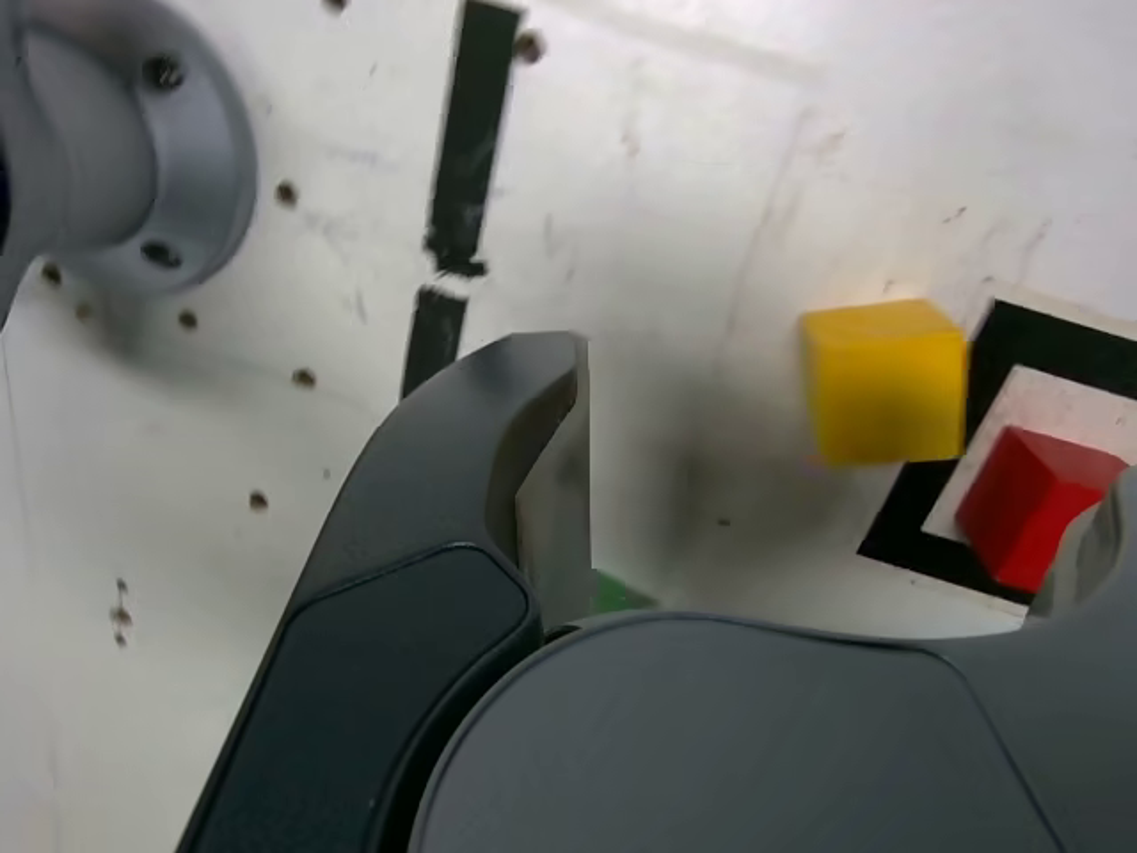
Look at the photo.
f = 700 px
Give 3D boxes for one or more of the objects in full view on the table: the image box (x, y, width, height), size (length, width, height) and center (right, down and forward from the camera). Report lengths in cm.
1. yellow cube: [801, 300, 165, 164], [4.2, 4.0, 4.0], [9.5, -1.6, 21.9] cm

